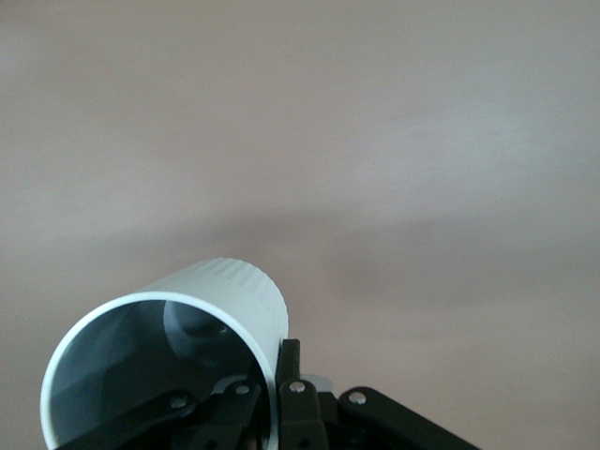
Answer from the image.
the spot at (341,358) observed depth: 0.37 metres.
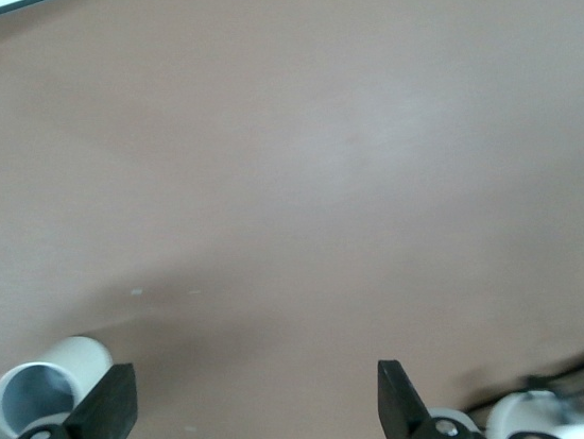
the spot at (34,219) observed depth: 0.48 metres.
